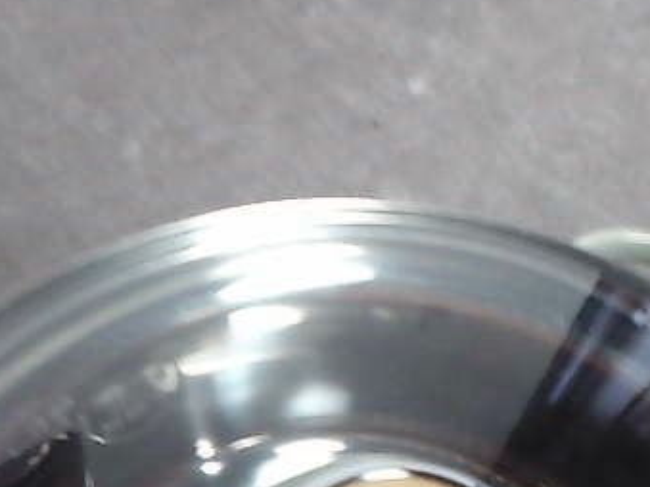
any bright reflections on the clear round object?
Yes, there are several bright reflections on it.
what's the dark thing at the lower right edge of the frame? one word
Gripper
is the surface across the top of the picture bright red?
No, it's grey.
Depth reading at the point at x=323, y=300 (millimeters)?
223 millimeters
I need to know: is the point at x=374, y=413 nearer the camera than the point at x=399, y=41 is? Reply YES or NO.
YES
